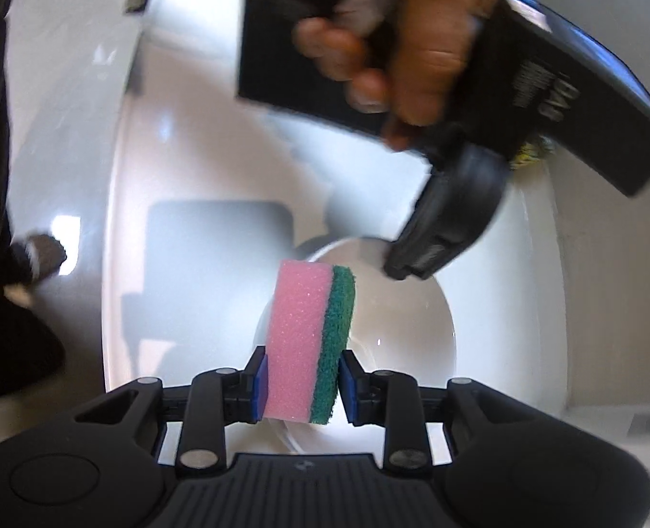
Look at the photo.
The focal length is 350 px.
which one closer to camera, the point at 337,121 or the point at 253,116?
The point at 253,116.

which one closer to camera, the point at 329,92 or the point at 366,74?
The point at 366,74.

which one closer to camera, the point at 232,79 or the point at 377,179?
The point at 232,79.

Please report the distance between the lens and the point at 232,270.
265 millimetres.

